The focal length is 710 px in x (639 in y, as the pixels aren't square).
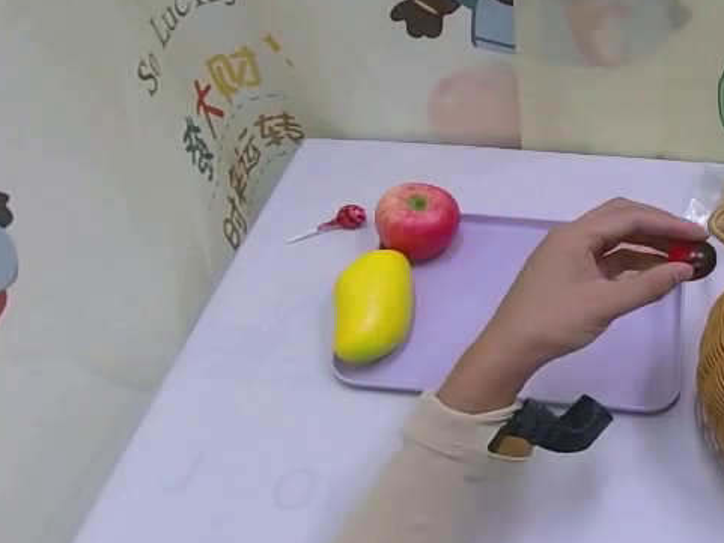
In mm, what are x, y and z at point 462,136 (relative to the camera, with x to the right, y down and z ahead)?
(109, -174, 826)

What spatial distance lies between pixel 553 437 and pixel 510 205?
0.36m

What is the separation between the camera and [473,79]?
0.75m

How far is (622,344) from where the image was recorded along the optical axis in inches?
24.45

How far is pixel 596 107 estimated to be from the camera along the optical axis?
0.72m

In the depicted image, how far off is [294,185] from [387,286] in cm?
23.2

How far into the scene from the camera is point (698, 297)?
62.3 cm

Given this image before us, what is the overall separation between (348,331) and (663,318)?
278mm

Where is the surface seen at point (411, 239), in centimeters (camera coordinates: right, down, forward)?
(4.4, -3.2, 67.8)

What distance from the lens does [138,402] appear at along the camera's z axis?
0.68 m

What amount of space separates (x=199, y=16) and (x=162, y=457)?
472mm

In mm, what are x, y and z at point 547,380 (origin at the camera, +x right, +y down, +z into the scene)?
(160, 111, 633)

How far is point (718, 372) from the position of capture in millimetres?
462

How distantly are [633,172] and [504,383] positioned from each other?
42.8 cm

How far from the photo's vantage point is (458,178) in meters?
0.79

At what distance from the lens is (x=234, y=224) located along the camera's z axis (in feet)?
2.79

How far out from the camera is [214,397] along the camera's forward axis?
2.215 feet
